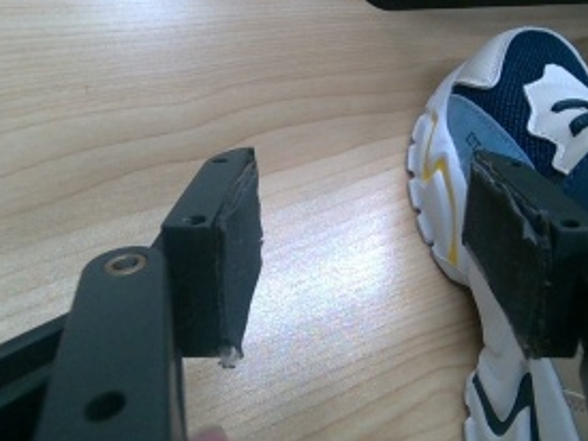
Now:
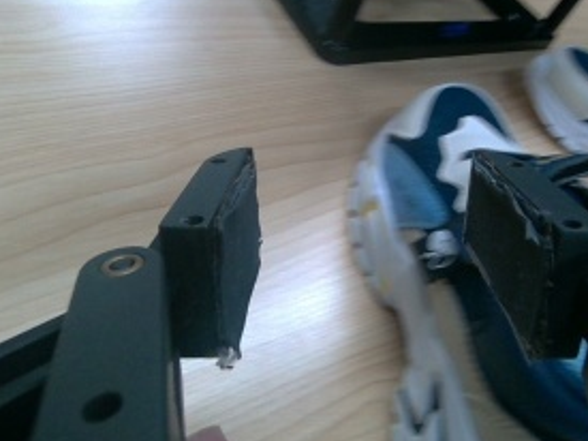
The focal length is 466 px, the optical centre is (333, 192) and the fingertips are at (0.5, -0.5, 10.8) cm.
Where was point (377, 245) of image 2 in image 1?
[443, 209]
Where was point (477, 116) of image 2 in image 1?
[561, 65]
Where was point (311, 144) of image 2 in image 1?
[363, 95]
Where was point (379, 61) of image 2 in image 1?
[434, 7]
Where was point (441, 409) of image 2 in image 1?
[533, 407]
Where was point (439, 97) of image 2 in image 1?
[514, 42]
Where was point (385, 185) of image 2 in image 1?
[452, 142]
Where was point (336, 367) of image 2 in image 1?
[398, 349]
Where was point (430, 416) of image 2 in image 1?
[516, 413]
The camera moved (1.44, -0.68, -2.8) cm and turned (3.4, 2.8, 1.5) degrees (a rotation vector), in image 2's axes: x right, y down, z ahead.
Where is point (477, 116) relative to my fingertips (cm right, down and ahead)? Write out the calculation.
Same point in image 1: (561, 65)
Lens distortion: small
Corrected for the turn = (561, 65) rotated by (-3.4, -2.8, -1.5) degrees = (528, 91)
Shift in x = 528 − 477 = 51 px
Pixels from centre = 528 − 333 = 195 px
Depth = (focal length × move right − pixels from centre × move ahead) / shift = (466 × 1.44 − 195 × (-2.8)) / 51 = (671.04 − (-546)) / 51 = 1217.04 / 51 = 23.9 cm
Right of the camera = (x − centre x) × depth / focal length = (477 − 333) × 23.9 / 466 = 7.4 cm
Down from the camera = (y − centre y) × depth / focal length = (116 − 192) × 23.9 / 466 = -3.9 cm
Offset = (right, down, depth) − fingertips = (7.4, -3.9, 23.9) − (0.5, -0.5, 10.8) = (6.9, -3.4, 13.1) cm
Between the fingers? no
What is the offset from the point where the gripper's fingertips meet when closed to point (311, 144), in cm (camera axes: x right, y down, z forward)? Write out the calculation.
Same point in image 1: (363, 95)
Lens distortion: small
Corrected for the turn = (363, 95) rotated by (-3.4, -2.8, -1.5) degrees = (338, 123)
Shift in x = 338 − 311 = 27 px
Pixels from centre = 338 − 333 = 5 px
Depth = (focal length × move right − pixels from centre × move ahead) / shift = (466 × 1.44 − 5 × (-2.8)) / 27 = (671.04 − (-14)) / 27 = 685.04 / 27 = 25.4 cm
Right of the camera = (x − centre x) × depth / focal length = (311 − 333) × 25.4 / 466 = -1.2 cm
Down from the camera = (y − centre y) × depth / focal length = (144 − 192) × 25.4 / 466 = -2.6 cm
Offset = (right, down, depth) − fingertips = (-1.2, -2.6, 25.4) − (0.5, -0.5, 10.8) = (-1.7, -2.1, 14.6) cm
Between the fingers? no
